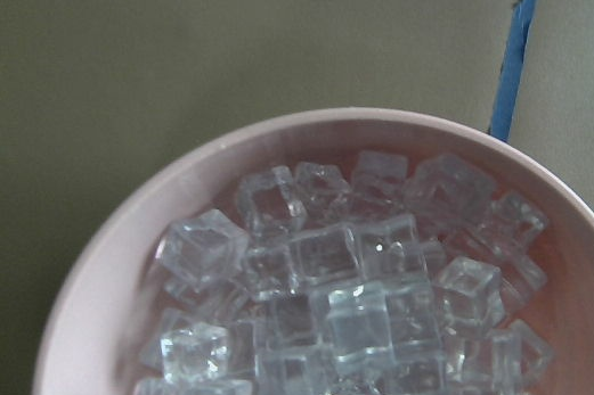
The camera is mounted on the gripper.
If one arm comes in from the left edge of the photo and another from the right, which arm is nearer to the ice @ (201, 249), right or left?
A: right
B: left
B

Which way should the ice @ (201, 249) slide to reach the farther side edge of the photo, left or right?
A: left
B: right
B

